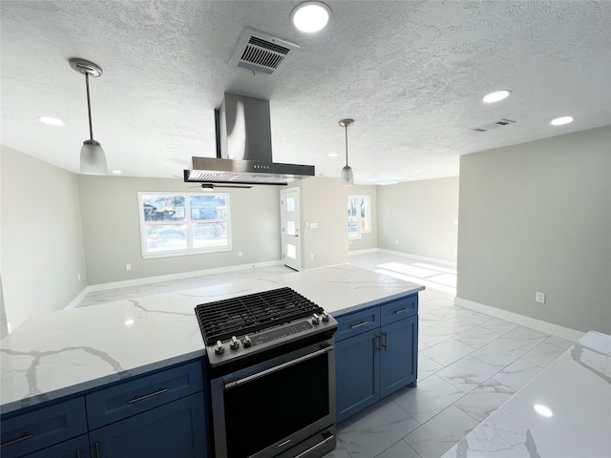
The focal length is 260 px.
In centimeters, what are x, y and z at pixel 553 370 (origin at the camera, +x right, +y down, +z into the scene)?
(97, 56, 100)

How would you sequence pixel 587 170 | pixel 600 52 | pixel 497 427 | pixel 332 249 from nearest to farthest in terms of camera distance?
1. pixel 497 427
2. pixel 600 52
3. pixel 587 170
4. pixel 332 249

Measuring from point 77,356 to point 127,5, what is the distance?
152 cm

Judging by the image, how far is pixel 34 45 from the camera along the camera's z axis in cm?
118

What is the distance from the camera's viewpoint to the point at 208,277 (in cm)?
595

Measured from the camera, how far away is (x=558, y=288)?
2.98 meters

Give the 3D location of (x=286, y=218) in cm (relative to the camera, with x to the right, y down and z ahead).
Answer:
(-48, -26, 660)

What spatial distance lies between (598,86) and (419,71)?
1310 millimetres

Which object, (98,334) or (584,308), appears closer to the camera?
(98,334)

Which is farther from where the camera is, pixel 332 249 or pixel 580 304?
pixel 332 249

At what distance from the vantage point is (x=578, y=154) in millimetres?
2764

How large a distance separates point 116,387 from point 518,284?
13.8 feet

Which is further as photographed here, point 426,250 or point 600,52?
point 426,250

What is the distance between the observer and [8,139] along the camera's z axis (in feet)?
8.30

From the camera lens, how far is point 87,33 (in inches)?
44.1

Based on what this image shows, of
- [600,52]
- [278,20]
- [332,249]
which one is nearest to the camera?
[278,20]

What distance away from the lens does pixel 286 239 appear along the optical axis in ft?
22.0

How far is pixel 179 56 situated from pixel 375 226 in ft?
26.3

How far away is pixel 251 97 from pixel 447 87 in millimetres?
1337

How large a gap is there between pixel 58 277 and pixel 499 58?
220 inches

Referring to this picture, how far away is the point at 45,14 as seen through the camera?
1.01 m

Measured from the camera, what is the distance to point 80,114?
202 cm

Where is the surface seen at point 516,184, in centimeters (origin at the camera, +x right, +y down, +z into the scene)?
(270, -57, 326)
